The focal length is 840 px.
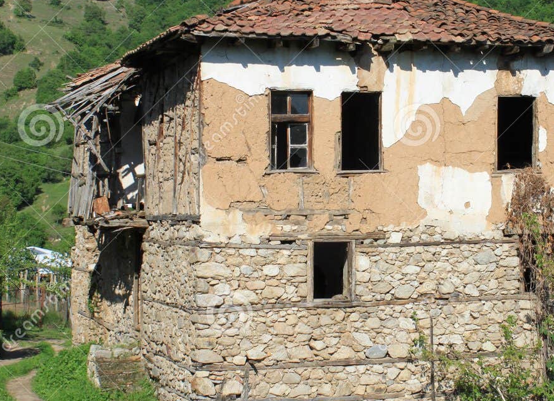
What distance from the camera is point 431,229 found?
1389 centimetres

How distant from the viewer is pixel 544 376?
14212 millimetres

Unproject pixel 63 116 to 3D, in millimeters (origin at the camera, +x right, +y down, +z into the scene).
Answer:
(-4430, -1737, 17872)

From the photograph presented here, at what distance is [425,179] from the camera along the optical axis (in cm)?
1385

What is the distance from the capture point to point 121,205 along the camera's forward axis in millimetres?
18428

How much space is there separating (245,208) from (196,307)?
1.72m

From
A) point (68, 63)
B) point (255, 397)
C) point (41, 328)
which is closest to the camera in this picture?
point (255, 397)

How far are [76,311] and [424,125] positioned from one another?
40.6 ft

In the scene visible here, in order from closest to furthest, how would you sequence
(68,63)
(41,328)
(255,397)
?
(255,397)
(41,328)
(68,63)

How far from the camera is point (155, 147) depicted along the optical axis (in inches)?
622

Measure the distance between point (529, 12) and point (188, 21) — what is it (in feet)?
85.8

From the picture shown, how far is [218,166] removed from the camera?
13156 millimetres

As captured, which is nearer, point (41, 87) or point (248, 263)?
point (248, 263)

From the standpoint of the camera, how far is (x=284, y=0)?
14.5m

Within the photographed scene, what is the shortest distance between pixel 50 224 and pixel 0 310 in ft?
70.5

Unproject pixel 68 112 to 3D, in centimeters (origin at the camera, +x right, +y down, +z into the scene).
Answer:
(-419, -177, 1733)

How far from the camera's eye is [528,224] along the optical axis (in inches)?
554

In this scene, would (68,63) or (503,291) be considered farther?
(68,63)

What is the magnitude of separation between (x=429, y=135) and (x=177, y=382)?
230 inches

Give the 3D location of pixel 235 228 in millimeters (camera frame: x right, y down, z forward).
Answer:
(-640, 432, 13174)

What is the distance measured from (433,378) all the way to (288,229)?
11.4ft

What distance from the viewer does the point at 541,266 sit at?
14045 mm

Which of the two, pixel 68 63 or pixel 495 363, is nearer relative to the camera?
pixel 495 363
